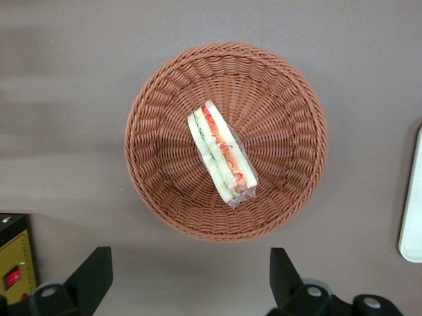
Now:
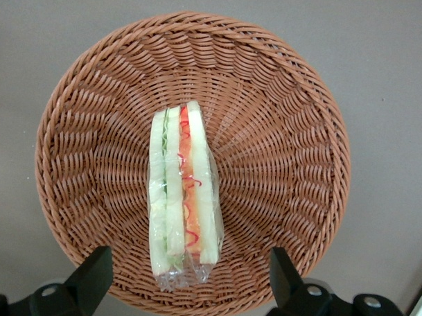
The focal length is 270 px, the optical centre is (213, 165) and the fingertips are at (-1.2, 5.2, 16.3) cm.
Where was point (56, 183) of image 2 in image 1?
[145, 182]
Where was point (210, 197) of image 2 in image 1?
[240, 151]
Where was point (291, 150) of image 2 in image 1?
[281, 107]
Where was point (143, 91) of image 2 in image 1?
[174, 106]
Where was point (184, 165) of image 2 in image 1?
[218, 140]
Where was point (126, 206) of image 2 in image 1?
[190, 183]
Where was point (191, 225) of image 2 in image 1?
[235, 170]
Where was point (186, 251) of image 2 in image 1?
[238, 184]
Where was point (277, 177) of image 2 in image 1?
[278, 127]
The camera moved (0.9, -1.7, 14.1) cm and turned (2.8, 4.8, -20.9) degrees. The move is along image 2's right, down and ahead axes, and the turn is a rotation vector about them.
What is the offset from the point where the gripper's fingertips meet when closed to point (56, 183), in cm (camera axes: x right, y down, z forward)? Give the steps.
Same point in image 1: (145, 182)
Lens distortion: small
Corrected for the turn = (145, 182) rotated by (-2.8, -4.8, 20.9) degrees = (117, 165)
Disparity in x = 117 − 56 = 61 px
Pixels from centre = 117 − 213 = -96 px
Depth = (focal length × move right − pixels from centre × move ahead) ÷ disparity = (270 × 0.9 − (-96) × 14.1) ÷ 61 = (243 − (-1353.6)) ÷ 61 = 1596.6 ÷ 61 = 26.2 cm
Right of the camera = (x − centre x) × depth ÷ focal length = (56 − 213) × 26.2 ÷ 270 = -15.2 cm
Down from the camera = (y − centre y) × depth ÷ focal length = (183 − 165) × 26.2 ÷ 270 = 1.7 cm
Offset = (right, down, depth) − fingertips = (-15.2, 1.7, 26.2) − (-1.2, 5.2, 16.3) = (-14.0, -3.5, 9.9) cm
Would closing now pinch that exact spot? no
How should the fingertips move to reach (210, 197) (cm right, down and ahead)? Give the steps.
Same point in image 1: (240, 151)
Lens distortion: small
Corrected for the turn = (240, 151) rotated by (-2.8, -4.8, 20.9) degrees = (219, 170)
Disparity in y = 170 − 197 = -27 px
Pixels from centre = 170 − 165 = 5 px
Depth = (focal length × move down − pixels from centre × move ahead) ÷ disparity = (270 × (-1.7) − 5 × 14.1) ÷ (-27) = (-459 − 70.5) ÷ (-27) = -529.5 ÷ (-27) = 19.6 cm
Right of the camera = (x − centre x) × depth ÷ focal length = (210 − 213) × 19.6 ÷ 270 = -0.2 cm
Down from the camera = (y − centre y) × depth ÷ focal length = (197 − 165) × 19.6 ÷ 270 = 2.3 cm
Offset = (right, down, depth) − fingertips = (-0.2, 2.3, 19.6) − (-1.2, 5.2, 16.3) = (1.0, -2.9, 3.3) cm
Would closing now pinch that exact spot? no
